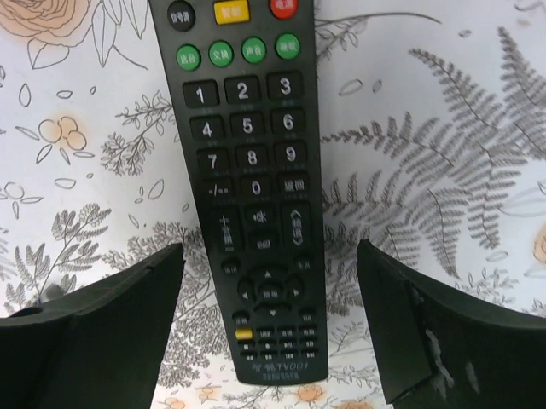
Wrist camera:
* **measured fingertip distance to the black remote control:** 46 mm.
